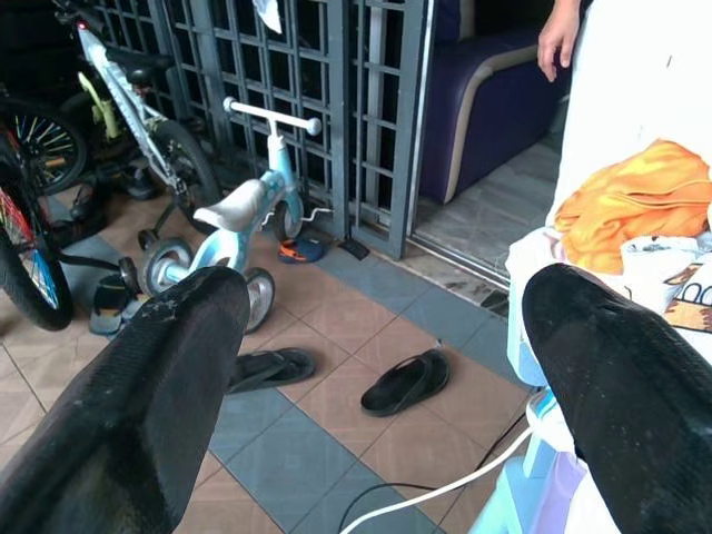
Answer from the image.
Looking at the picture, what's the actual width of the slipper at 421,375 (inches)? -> 3.7 in
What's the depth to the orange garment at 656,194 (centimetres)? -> 32.0 cm
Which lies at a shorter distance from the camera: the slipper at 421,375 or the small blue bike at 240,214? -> the slipper
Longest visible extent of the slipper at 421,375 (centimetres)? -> 22.5 cm
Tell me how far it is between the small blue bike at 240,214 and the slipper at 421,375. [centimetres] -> 59.6 cm
